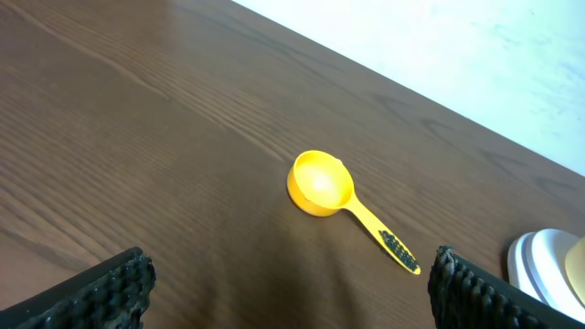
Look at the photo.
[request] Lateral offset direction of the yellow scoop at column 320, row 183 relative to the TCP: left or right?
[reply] right
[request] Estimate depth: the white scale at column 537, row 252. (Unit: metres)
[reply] 0.293
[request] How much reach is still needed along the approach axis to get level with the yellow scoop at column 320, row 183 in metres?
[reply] 0.192
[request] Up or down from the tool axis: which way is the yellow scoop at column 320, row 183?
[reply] down
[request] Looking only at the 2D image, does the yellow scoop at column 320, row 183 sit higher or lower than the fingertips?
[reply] higher
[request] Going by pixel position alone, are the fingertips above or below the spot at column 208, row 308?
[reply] above
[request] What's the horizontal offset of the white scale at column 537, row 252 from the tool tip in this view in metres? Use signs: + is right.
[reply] +0.242
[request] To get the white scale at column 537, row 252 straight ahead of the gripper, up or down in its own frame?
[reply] down
